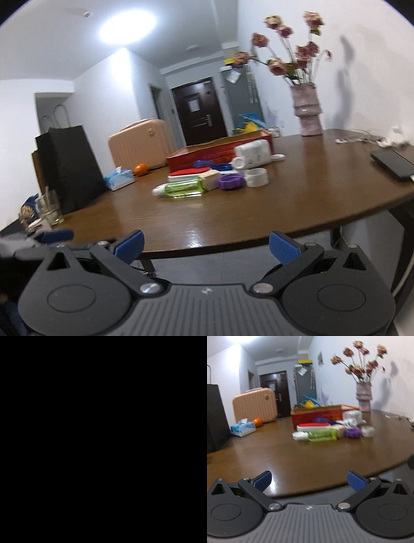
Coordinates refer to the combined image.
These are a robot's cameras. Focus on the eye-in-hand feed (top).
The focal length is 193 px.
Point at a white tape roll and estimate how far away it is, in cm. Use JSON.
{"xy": [256, 177], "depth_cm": 36.1}
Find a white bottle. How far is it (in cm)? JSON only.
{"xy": [249, 153], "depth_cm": 47.1}
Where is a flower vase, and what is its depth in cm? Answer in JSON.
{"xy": [308, 110], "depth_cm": 70.3}
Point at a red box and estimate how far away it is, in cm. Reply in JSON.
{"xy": [220, 150], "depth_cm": 55.0}
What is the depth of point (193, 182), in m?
0.416
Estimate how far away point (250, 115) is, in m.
2.816
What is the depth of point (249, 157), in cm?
47.3
